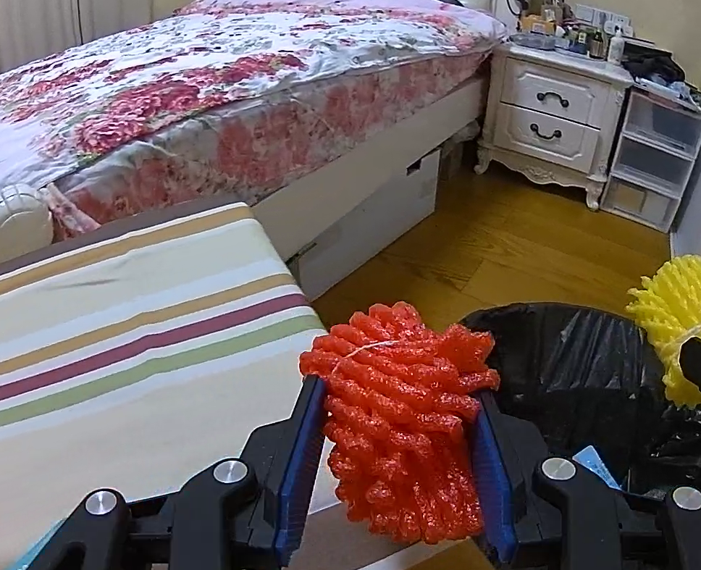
I want to know how far pixel (170,128) is from the striped counter @ (96,340). In centimeters, please. Number only. 43.7
I need the depth offset of the bed @ (241,79) relative to the striped counter @ (96,340), please. In centimeters, please. Number only. 46.0
Tell me the distance from the camera to the bin @ (560,361). In centimeters, please. Number only. 34.6
Under 5 centimetres from the camera, pixel (379,500)? no
How much farther away does pixel (402,198) sit than pixel (170,128)? In centimeters, please. Number only. 73.3
pixel (364,439) vs pixel (472,243), which is further away pixel (472,243)
distance camera pixel (620,222)
In centimeters, please. Number only. 148.3
